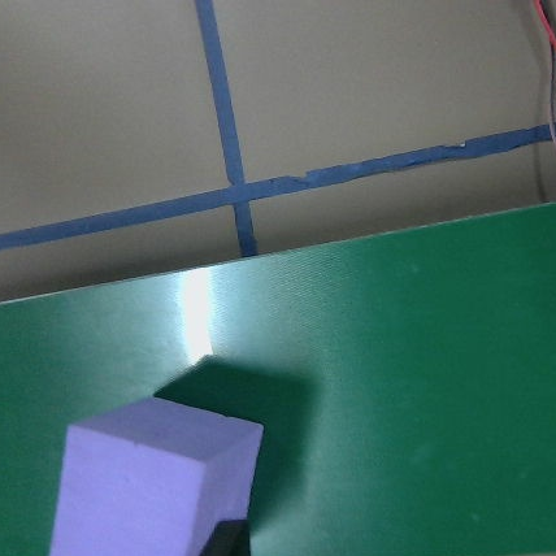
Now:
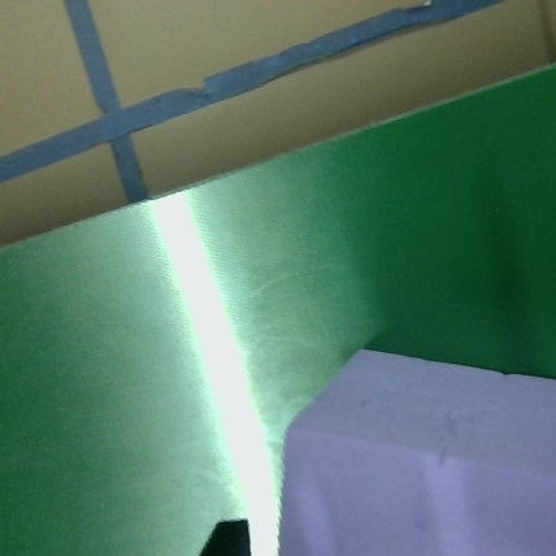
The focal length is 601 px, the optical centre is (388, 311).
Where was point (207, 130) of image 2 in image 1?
[303, 206]
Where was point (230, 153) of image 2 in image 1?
[317, 223]
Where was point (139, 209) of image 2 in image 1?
[278, 258]
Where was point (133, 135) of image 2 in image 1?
[250, 202]
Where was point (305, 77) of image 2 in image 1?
[376, 180]
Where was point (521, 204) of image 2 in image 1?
[511, 282]
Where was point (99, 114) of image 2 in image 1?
[228, 185]
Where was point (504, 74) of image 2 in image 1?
[507, 196]
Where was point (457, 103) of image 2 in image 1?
[480, 220]
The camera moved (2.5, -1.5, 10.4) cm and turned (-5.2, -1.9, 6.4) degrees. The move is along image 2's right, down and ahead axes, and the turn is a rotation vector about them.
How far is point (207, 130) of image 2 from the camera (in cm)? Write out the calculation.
Match in image 1: (303, 206)
Lens distortion: small
Corrected for the turn = (303, 206) rotated by (5.2, 1.9, -6.4) degrees = (307, 159)
Shift in x = 307 - 207 = 100 px
Pixels from centre = 307 - 388 = -81 px
Depth = (focal length · move right - pixels from centre · move ahead) / shift = (601 · 2.5 - (-81) · 10.4) / 100 = (1502.5 - (-842.4)) / 100 = 2344.9 / 100 = 23.4 cm
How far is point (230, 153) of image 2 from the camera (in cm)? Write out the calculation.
Match in image 1: (317, 223)
Lens distortion: small
Corrected for the turn = (317, 223) rotated by (5.2, 1.9, -6.4) degrees = (324, 174)
Shift in x = 324 - 230 = 94 px
Pixels from centre = 324 - 388 = -64 px
Depth = (focal length · move right - pixels from centre · move ahead) / shift = (601 · 2.5 - (-64) · 10.4) / 94 = (1502.5 - (-665.6)) / 94 = 2168.1 / 94 = 23.1 cm
